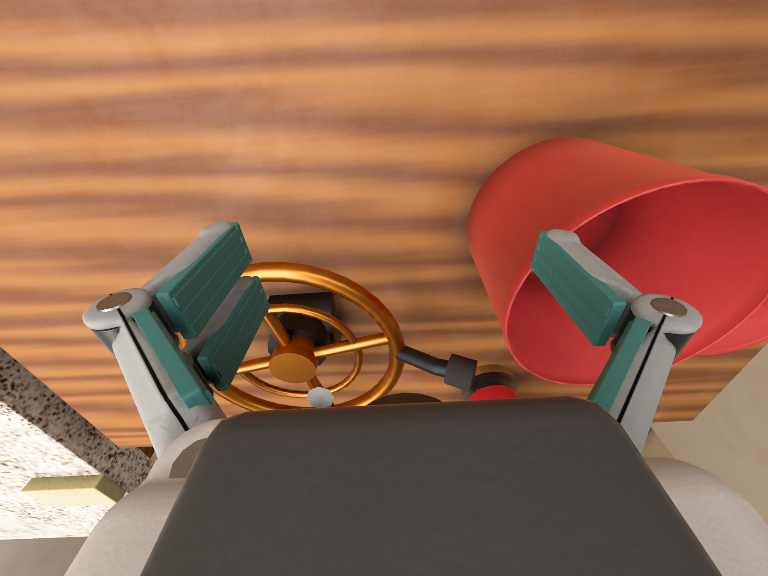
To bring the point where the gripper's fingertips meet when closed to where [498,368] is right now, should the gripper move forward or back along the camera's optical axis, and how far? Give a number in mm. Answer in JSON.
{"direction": "forward", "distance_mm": 263}

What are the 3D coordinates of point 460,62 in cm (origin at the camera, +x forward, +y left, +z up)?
(21.1, -5.3, 15.7)

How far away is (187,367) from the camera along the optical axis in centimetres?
6.1

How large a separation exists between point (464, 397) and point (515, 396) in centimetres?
7.2

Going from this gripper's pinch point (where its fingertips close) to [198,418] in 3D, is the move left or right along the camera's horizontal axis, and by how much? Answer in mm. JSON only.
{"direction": "left", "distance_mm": 38}

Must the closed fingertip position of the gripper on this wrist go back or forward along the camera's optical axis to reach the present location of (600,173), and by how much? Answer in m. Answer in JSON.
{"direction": "forward", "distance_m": 0.034}

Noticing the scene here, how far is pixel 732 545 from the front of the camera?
0.101 ft

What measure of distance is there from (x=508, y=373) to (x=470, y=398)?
0.06 metres

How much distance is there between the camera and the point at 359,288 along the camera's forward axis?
9.77 inches

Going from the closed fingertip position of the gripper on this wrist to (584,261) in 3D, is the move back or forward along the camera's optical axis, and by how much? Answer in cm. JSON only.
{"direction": "back", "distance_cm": 2.9}

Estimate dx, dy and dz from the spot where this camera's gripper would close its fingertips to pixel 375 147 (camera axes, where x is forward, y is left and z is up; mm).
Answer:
(111, 11, 100)

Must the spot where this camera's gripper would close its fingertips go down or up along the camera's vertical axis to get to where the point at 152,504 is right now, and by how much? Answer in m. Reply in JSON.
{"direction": "down", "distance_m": 0.040}

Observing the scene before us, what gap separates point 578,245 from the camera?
0.11m

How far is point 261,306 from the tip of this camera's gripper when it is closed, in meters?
0.06

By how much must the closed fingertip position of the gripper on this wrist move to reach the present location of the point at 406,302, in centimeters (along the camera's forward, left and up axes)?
(20.5, -2.1, -2.9)

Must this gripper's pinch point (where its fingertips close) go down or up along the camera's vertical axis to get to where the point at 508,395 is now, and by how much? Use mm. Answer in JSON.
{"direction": "down", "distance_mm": 144}

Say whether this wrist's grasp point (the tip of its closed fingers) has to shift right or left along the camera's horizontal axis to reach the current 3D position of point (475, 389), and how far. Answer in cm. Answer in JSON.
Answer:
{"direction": "right", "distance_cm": 12.0}

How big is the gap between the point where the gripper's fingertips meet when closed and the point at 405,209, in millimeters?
154

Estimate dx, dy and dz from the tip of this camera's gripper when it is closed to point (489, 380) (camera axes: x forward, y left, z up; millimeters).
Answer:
(269, -135, -135)

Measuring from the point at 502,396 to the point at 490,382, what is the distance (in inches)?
1.34
